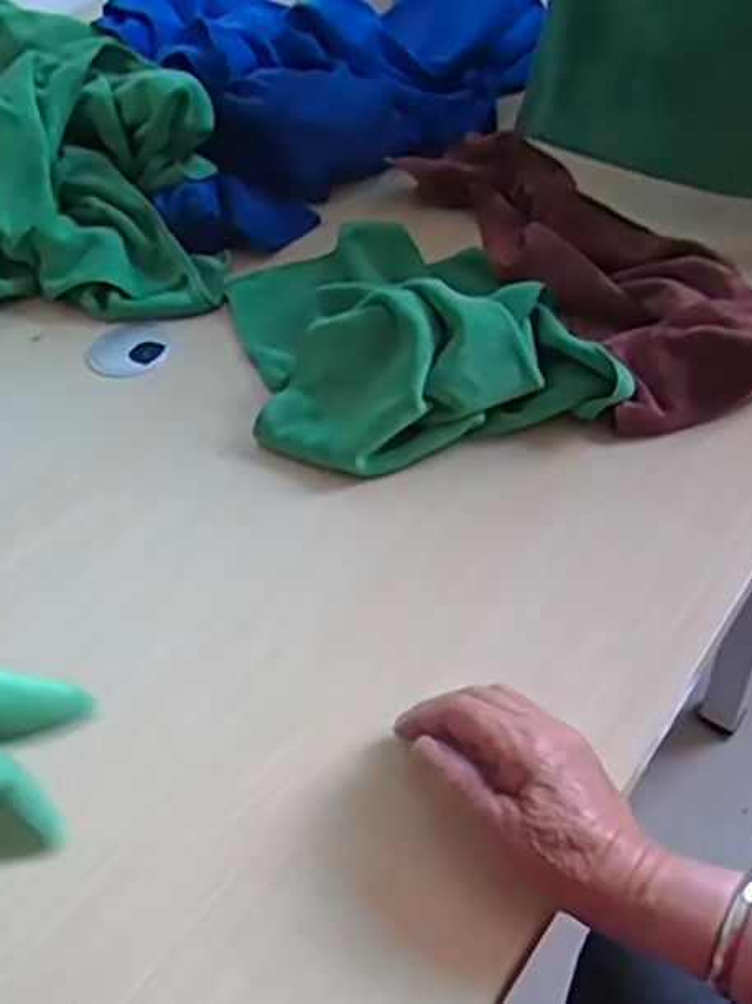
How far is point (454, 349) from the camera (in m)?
0.68
